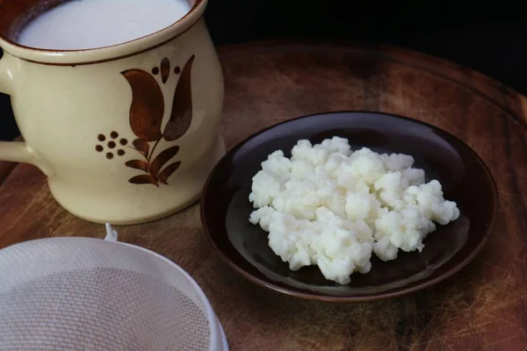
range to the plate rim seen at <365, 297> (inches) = 18
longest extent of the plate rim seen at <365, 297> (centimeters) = 13
